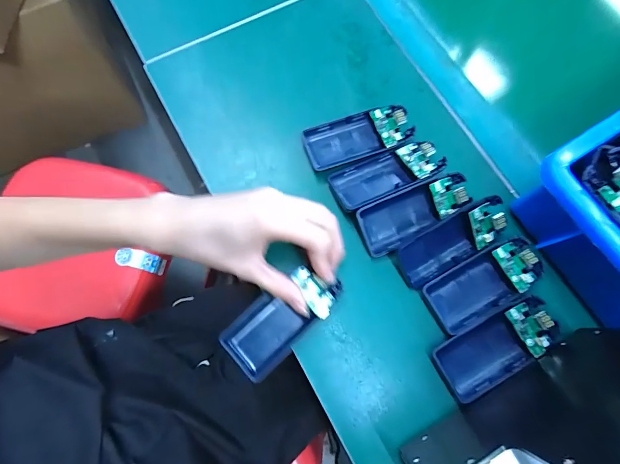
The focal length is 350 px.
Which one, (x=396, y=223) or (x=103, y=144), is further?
(x=103, y=144)

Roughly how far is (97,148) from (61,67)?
0.258 metres

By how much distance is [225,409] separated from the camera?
38.0 cm

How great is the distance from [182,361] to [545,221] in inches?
15.86

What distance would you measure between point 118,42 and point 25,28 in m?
0.210

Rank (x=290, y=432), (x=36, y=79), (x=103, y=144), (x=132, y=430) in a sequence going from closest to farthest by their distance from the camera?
(x=132, y=430) < (x=290, y=432) < (x=36, y=79) < (x=103, y=144)

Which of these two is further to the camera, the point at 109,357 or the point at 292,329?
the point at 109,357

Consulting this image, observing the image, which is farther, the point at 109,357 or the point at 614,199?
the point at 109,357

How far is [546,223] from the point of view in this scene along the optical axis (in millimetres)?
300

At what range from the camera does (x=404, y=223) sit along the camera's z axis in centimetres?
31.0

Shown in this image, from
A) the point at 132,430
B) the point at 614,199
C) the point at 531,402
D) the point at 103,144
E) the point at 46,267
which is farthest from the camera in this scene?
the point at 103,144

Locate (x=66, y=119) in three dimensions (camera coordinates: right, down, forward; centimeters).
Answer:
(-77.1, -35.6, 109.4)

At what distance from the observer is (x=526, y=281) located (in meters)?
0.288

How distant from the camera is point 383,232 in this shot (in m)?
0.305

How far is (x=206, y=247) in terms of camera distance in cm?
25.3

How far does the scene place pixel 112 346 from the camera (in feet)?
1.285

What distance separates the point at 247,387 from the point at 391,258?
22.8cm

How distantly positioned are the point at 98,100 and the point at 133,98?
0.102 m

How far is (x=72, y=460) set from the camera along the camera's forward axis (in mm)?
308

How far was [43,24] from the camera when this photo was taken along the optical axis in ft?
2.961

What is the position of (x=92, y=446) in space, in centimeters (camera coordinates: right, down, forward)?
(-19.7, 19.5, 31.4)

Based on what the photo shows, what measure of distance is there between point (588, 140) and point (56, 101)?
4.294 ft

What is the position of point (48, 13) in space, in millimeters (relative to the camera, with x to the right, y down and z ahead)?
(-668, -559, 882)
